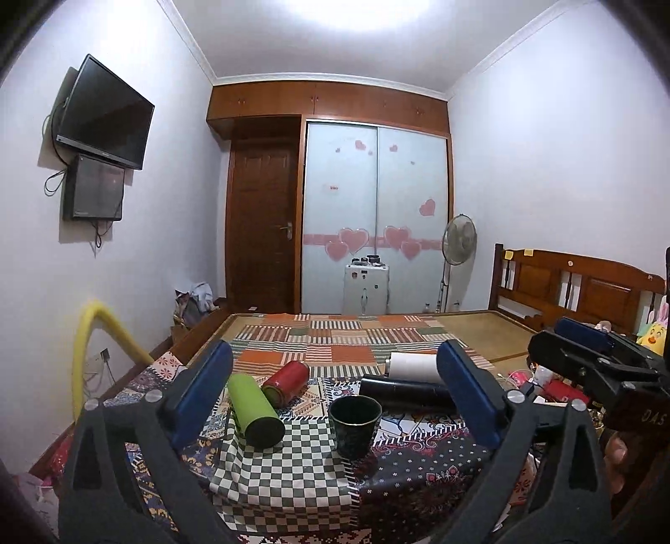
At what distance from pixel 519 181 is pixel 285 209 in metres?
2.33

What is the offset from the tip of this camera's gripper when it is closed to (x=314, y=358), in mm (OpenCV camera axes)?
(-88, 331, 882)

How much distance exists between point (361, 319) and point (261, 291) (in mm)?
1696

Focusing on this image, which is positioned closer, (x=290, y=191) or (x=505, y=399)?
(x=505, y=399)

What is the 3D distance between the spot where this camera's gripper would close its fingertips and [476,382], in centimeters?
7.4

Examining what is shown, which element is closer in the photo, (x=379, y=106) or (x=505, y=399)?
(x=505, y=399)

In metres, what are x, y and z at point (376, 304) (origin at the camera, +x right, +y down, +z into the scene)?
(0.323, 0.281, 2.032)

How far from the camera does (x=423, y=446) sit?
1.031 ft

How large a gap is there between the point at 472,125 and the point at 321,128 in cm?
142.8

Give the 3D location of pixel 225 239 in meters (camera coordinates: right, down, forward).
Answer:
(-1.285, -0.345, 2.802)

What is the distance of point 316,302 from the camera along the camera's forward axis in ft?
7.86

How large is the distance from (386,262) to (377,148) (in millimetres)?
1097

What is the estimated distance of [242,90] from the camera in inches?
78.85

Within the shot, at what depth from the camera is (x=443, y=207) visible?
2368mm

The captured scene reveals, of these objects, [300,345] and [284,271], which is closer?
[300,345]

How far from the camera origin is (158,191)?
143.5 cm

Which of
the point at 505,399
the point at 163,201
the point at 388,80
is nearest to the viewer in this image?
the point at 505,399

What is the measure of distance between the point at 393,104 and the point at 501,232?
5.325ft

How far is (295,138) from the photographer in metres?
2.71

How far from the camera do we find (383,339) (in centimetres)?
123.2

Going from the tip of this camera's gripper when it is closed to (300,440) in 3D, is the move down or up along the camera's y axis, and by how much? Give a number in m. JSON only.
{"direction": "down", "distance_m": 0.235}

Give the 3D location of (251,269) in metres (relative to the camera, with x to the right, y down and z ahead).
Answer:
(-0.967, 0.001, 2.869)

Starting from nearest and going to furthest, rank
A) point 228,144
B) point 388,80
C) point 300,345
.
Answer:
point 300,345
point 388,80
point 228,144

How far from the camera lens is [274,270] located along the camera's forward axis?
288.3 cm

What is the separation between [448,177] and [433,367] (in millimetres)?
2381

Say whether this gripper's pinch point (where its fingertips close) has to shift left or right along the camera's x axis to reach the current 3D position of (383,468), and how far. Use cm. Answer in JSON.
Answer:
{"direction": "right", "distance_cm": 6.7}

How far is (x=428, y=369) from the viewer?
1.492ft
